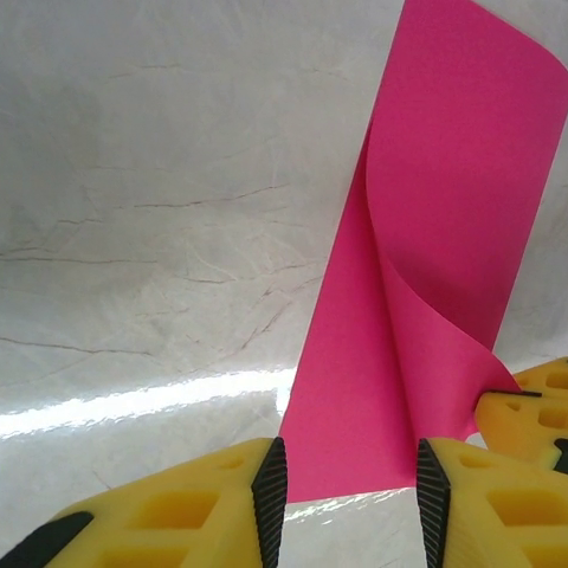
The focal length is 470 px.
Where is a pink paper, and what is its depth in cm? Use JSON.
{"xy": [397, 366], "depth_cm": 18.6}
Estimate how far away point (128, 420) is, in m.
0.134
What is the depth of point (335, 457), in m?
0.183
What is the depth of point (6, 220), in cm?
10.6
